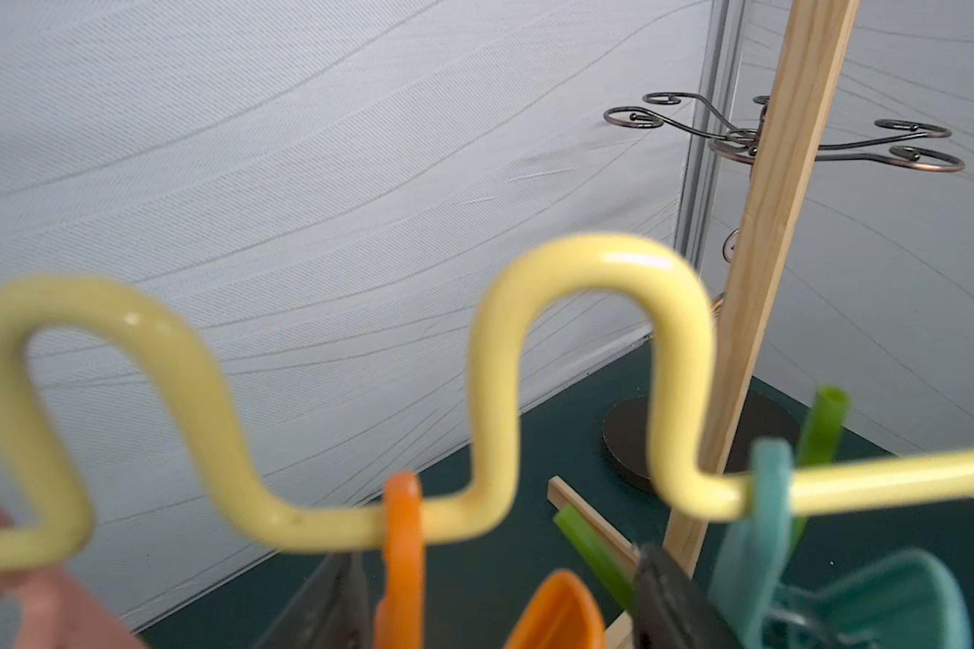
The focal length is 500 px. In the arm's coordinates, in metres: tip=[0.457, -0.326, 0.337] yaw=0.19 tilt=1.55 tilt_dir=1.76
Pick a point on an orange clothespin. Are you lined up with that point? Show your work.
Orange clothespin: pixel (403, 575)
Where the gripper would land if it went straight down: (502, 571)
Error right in the image ≈ -0.015 m
Error up in the image ≈ -0.010 m
Image right, in the arm's axes = (cos(yaw), sin(yaw)) = (cos(0.19), sin(0.19)) = (0.982, 0.189)
Image up, in the arm's axes = (-sin(yaw), cos(yaw)) = (-0.189, 0.982)
Move = error right × image right + error up × image up = -0.015 × (0.982, 0.189) + (-0.010) × (-0.189, 0.982) = (-0.013, -0.013) m
Target = tip + move = (0.457, -0.326) + (-0.013, -0.013) = (0.444, -0.339) m
Distance to move = √((-0.013)² + (-0.013)²) = 0.018 m
Lined up (within 0.02 m)? 0.018 < 0.02, so yes
